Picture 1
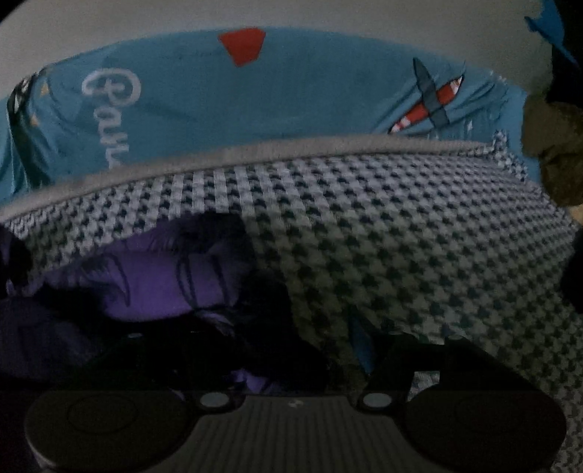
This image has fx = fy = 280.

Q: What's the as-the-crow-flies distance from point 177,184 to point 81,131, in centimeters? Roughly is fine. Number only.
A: 16
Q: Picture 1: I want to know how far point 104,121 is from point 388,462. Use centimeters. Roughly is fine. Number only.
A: 39
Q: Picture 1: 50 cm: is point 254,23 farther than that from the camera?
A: No
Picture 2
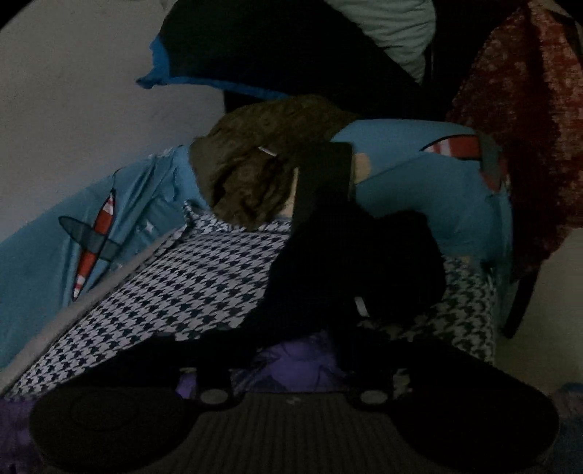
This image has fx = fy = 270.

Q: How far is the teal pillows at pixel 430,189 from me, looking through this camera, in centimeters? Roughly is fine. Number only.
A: 31
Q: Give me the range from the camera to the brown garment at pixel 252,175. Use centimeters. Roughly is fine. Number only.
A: 35
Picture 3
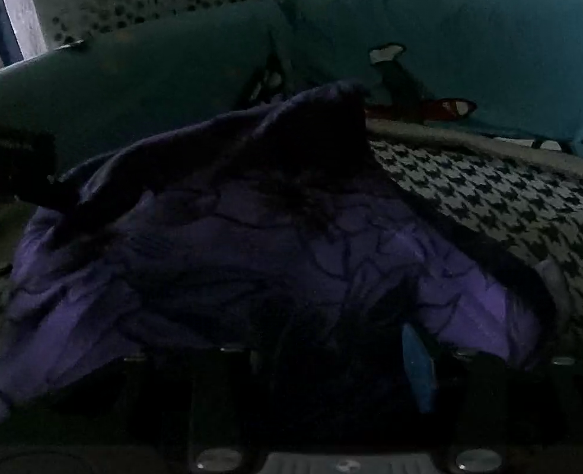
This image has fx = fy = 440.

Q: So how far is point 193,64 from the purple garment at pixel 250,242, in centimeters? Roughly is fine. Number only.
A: 35
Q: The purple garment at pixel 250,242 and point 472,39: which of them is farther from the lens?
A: point 472,39
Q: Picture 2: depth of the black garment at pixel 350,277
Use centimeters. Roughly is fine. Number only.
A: 23
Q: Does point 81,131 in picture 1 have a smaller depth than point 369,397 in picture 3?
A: No
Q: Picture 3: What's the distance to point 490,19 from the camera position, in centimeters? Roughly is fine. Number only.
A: 37
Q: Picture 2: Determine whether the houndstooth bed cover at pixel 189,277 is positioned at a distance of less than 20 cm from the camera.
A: No
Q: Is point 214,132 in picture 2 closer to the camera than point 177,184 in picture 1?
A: No
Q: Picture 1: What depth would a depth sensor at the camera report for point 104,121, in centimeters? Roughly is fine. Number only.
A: 27
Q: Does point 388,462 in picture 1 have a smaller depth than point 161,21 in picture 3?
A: Yes
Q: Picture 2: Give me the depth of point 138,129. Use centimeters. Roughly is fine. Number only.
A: 52
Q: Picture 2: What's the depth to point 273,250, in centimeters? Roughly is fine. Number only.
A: 39
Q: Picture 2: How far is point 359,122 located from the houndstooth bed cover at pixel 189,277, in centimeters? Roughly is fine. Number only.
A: 32
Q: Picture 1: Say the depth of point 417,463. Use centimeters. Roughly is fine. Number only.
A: 3
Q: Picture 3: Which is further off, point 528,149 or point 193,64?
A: point 193,64
